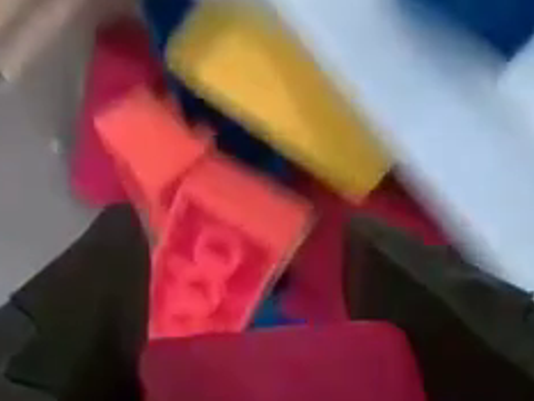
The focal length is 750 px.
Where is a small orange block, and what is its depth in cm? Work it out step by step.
Pixel: (154, 145)
Opposite edges: (95, 118), (178, 182)
Apparent span = sqrt((178 - 95)^2 + (182 - 118)^2) = 105 px
Actual span: about 3.0 cm
Distance from the camera = focal length * actual span / apparent span = 750 * 3.0 / 105 = 21.4 cm
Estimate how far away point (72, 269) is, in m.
0.084
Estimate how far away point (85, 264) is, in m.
0.085
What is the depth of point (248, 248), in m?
0.201
